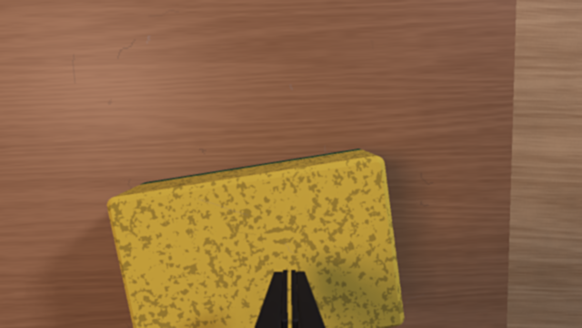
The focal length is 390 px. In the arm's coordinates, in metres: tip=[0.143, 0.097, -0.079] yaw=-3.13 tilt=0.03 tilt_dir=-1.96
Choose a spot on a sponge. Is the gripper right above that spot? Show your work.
Sponge: at (255, 232)
Where the gripper would land: (288, 271)
Offset right in the image ≈ -0.013 m
Offset up in the image ≈ 0.015 m
Image right, in the arm's axes = (cos(yaw), sin(yaw)) = (cos(-3.13), sin(-3.13)) = (-1.000, -0.012)
Image up, in the arm's axes = (-sin(yaw), cos(yaw)) = (0.012, -1.000)
Move = offset right * image right + offset up * image up = -0.013 * (-1.000, -0.012) + 0.015 * (0.012, -1.000) = (0.013, -0.015) m
Target = tip + move = (0.143, 0.097) + (0.013, -0.015) = (0.156, 0.082) m
Length of the move = sqrt(0.013^2 + (-0.015)^2) = 0.01985 m
Lined up (within 0.02 m)? 0.01985 < 0.02, so yes
